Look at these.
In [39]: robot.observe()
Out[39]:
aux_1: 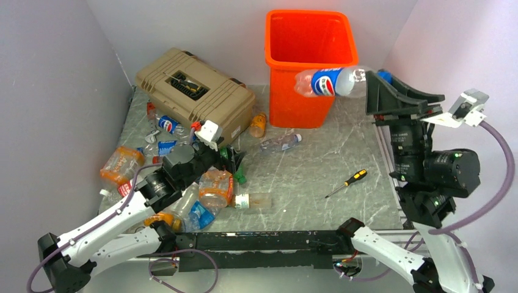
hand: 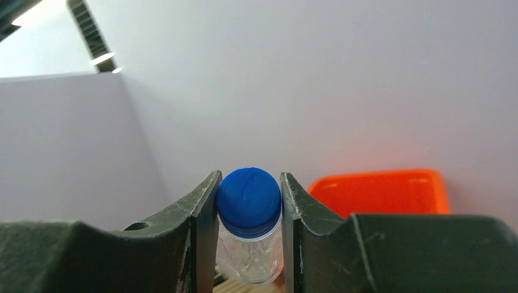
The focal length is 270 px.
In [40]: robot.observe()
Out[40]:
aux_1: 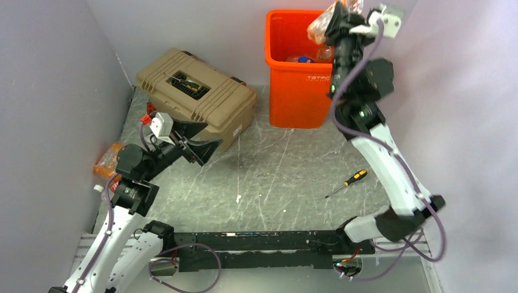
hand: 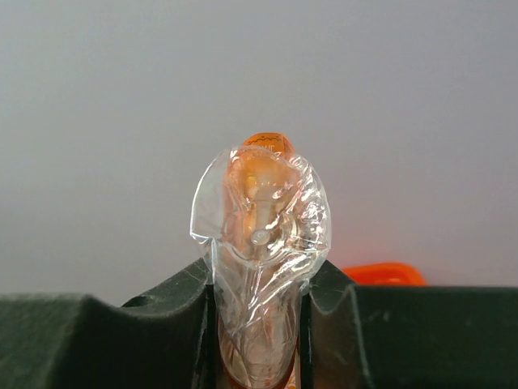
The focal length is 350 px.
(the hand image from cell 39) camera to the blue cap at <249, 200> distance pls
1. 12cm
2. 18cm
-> 1
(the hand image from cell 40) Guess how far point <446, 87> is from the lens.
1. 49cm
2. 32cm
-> 1
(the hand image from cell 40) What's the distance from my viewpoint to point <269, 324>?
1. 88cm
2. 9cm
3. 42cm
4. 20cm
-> 2
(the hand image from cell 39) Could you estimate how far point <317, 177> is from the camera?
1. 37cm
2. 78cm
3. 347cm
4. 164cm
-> 2
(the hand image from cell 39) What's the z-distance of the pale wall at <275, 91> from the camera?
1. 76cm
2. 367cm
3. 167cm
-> 1
